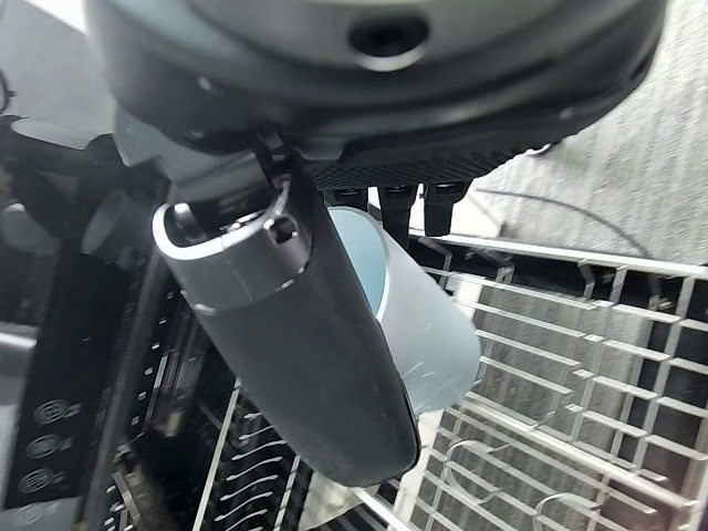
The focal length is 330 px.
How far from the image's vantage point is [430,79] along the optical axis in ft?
0.151

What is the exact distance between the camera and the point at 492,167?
0.077 metres

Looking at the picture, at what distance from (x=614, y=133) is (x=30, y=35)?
83.0cm

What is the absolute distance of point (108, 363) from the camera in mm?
241

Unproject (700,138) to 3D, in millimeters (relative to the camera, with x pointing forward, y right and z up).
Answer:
(553, 589, 234)

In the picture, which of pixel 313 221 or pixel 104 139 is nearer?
pixel 313 221

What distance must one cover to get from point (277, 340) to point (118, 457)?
293 millimetres

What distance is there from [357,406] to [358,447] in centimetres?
1.7

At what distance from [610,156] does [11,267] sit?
84.9 centimetres

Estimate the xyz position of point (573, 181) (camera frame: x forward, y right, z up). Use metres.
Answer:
(0.672, 0.443, 0.191)

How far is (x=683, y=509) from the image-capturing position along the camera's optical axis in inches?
7.43

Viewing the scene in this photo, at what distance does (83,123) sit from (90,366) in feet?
0.525

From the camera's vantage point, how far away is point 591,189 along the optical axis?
0.649m

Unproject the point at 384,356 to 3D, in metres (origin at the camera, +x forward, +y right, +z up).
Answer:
(0.086, 0.008, -0.021)

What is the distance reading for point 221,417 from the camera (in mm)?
342

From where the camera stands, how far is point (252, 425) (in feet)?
1.206

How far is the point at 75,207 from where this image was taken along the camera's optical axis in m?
0.201

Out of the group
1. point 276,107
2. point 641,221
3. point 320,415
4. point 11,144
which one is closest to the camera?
point 276,107

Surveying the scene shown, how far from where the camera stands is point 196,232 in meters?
0.064

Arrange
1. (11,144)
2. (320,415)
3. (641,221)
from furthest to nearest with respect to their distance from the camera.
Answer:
(641,221)
(11,144)
(320,415)

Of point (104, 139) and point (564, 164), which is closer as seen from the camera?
point (104, 139)

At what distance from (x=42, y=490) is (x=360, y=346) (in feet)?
0.963
